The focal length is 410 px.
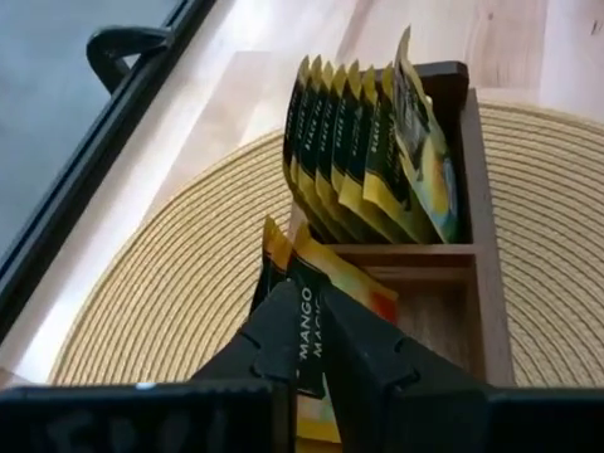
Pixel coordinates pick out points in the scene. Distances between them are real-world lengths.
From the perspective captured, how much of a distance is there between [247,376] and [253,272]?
0.538ft

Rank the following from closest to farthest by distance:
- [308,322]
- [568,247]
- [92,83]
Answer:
[308,322] → [568,247] → [92,83]

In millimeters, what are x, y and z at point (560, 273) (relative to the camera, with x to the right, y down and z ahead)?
(115, 21, 188)

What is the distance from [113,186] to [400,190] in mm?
218

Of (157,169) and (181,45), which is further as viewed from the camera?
(181,45)

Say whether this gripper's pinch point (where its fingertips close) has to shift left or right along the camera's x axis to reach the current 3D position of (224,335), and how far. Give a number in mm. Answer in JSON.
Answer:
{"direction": "left", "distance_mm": 43}

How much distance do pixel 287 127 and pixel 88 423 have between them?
0.429 feet

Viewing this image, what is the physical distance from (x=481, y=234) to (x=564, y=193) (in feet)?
0.28

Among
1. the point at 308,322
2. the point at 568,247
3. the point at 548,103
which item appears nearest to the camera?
the point at 308,322

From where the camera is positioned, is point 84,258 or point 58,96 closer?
point 84,258

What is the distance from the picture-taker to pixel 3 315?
23.8 centimetres

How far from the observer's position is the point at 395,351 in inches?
2.75

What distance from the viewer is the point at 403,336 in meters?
0.08

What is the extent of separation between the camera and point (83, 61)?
2.01 metres

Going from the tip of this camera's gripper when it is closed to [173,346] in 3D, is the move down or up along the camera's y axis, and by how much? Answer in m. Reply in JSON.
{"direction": "down", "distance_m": 0.043}

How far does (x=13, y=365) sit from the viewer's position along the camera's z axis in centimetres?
22.7

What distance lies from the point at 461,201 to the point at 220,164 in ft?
0.52

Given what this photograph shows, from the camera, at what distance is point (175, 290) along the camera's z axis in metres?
0.23

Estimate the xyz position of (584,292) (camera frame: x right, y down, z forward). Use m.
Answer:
(0.121, 0.028, 0.182)

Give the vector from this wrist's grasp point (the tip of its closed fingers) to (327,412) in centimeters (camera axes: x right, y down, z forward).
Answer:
(0.5, 3.5, 1.1)

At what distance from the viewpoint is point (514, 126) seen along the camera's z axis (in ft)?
0.76

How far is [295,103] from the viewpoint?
0.521 ft

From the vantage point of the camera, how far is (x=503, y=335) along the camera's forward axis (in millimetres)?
135

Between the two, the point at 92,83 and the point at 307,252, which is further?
the point at 92,83

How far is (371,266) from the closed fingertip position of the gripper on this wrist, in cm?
5.9

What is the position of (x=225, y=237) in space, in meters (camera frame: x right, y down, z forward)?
(-0.045, 0.006, 0.238)

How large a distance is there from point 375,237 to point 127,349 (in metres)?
0.15
